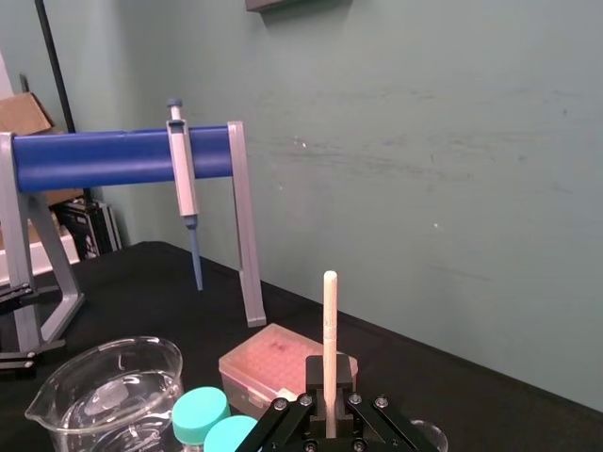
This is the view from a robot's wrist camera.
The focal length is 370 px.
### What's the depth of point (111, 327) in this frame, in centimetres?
53.4

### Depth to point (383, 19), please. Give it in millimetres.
655

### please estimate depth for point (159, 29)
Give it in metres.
1.072

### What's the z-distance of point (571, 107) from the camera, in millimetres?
524

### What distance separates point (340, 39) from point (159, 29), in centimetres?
64.3

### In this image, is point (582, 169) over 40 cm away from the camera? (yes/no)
yes

